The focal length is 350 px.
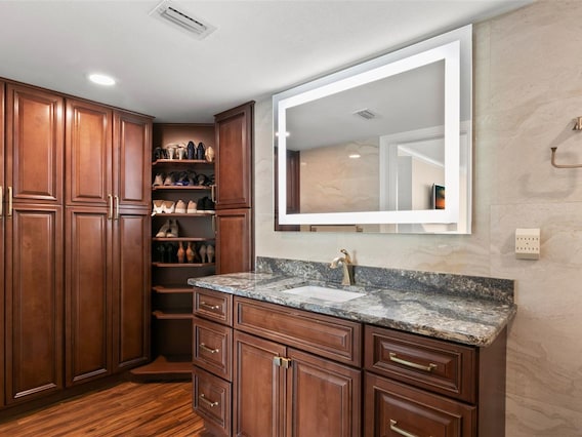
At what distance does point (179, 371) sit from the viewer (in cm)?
293

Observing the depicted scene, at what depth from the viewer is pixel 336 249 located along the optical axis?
221cm

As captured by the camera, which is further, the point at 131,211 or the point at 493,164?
the point at 131,211

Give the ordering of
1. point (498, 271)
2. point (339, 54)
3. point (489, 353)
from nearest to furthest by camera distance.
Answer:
point (489, 353) < point (498, 271) < point (339, 54)

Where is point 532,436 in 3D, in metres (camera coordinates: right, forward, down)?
(1.02, 1.43, 0.92)

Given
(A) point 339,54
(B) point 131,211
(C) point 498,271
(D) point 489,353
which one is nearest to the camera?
(D) point 489,353

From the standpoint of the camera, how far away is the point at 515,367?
4.85ft

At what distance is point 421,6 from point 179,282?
115 inches

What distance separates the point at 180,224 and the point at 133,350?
3.86 ft

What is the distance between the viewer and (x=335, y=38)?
1.78 metres

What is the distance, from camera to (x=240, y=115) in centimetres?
282

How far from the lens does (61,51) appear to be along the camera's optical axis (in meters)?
1.97

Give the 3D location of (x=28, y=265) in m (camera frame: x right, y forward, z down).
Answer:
(-1.80, 2.45, 0.32)

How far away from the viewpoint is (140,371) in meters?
2.93

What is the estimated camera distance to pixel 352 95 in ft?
6.78

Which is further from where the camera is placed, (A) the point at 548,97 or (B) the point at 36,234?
(B) the point at 36,234

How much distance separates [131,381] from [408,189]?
270 centimetres

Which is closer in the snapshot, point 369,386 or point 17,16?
point 369,386

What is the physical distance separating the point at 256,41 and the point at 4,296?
228cm

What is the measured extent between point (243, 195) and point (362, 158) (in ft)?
3.59

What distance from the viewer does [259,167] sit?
2708 millimetres

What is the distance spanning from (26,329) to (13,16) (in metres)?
1.93

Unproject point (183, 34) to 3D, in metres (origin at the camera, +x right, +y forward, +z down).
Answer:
(-0.54, 1.76, -0.92)
